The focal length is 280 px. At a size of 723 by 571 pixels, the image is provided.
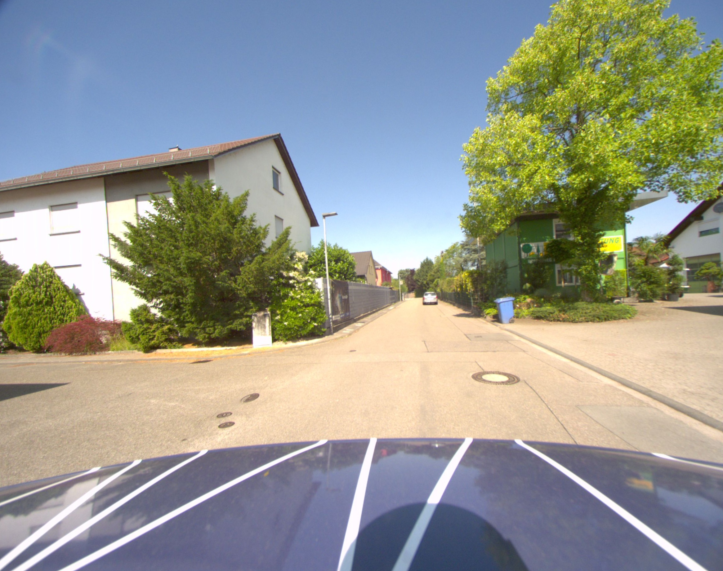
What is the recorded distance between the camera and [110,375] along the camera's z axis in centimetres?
759

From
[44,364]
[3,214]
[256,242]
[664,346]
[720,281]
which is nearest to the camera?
[664,346]

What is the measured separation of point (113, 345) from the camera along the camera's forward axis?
10868mm

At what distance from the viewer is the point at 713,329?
7.16 m

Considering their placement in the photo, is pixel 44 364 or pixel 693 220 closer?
pixel 44 364

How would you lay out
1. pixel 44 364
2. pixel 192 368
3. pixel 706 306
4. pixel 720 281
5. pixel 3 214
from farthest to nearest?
pixel 720 281 → pixel 3 214 → pixel 706 306 → pixel 44 364 → pixel 192 368

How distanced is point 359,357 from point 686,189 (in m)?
12.6

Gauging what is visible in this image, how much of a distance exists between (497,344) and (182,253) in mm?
9167

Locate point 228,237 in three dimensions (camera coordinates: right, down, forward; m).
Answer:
(-4.16, -1.49, 9.18)

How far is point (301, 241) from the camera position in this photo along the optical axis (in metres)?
19.4

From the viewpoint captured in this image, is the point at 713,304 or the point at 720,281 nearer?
the point at 713,304

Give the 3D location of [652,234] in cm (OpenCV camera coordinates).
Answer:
(1750, -305, 1630)

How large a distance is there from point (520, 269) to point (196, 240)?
17257 millimetres

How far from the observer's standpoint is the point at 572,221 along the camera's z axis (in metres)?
11.4

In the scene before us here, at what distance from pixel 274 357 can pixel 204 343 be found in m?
2.88

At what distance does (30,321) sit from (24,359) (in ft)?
4.93

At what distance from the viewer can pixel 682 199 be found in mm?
9805

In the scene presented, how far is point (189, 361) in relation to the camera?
873 centimetres

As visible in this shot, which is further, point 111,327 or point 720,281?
point 720,281

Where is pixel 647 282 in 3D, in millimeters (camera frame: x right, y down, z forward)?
(15744, -180, 14831)

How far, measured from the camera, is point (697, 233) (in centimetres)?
2711

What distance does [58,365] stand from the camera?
9.71 metres

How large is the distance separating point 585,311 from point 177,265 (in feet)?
45.4
